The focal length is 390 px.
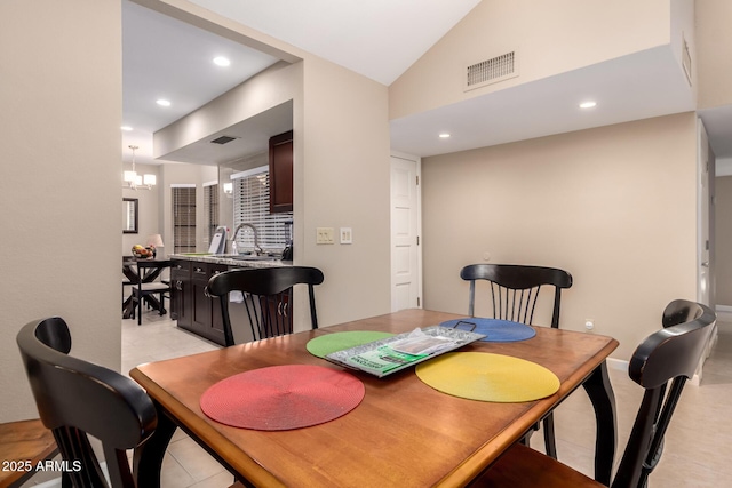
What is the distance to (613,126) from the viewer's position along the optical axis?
344 centimetres

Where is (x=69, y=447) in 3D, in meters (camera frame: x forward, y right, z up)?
(0.57, -0.43, -0.30)

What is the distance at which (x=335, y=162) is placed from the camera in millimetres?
2928

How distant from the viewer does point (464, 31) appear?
283 cm

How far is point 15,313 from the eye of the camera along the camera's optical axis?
1.64 m

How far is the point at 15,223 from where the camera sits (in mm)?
1638

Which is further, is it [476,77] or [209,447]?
[476,77]

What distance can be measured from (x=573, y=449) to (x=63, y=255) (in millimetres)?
2714

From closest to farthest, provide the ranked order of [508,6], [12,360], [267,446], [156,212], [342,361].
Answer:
[267,446]
[342,361]
[12,360]
[508,6]
[156,212]

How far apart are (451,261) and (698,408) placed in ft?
8.31

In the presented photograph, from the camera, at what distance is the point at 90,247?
1.83 meters

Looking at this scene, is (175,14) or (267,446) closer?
(267,446)

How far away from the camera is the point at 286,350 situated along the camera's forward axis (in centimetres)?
126

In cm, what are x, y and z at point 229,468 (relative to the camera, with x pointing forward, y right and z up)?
(67, -23, -38)

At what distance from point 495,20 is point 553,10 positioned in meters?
0.38

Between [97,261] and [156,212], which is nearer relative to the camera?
[97,261]

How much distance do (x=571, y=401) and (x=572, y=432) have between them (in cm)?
50

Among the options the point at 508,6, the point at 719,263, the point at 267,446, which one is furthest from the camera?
the point at 719,263

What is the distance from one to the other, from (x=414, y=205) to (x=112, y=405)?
4.56 m

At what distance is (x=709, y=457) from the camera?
2010 millimetres

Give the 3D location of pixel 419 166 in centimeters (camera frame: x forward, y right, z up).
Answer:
(489, 67, 98)

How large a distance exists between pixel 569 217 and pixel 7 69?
4.04 metres

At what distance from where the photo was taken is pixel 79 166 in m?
1.79
